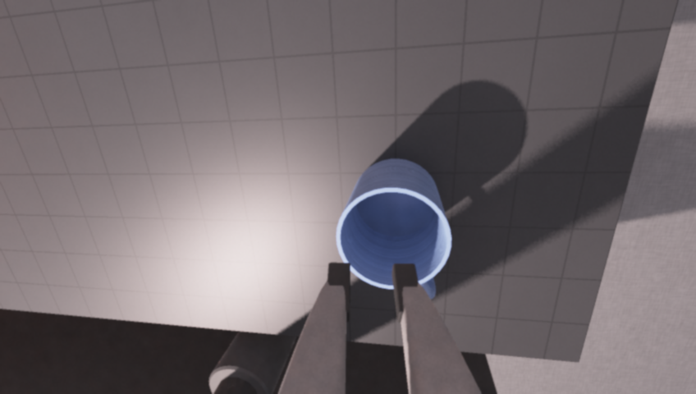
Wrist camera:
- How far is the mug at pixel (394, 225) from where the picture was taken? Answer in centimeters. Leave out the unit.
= 31.4
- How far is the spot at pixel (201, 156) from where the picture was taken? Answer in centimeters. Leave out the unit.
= 32.8
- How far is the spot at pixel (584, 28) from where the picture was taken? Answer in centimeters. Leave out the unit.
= 23.5
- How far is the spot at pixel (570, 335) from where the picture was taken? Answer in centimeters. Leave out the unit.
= 32.9
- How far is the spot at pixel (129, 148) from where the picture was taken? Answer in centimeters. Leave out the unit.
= 34.0
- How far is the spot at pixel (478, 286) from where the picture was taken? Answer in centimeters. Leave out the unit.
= 32.7
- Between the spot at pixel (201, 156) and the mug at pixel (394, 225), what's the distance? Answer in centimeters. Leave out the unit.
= 21.7
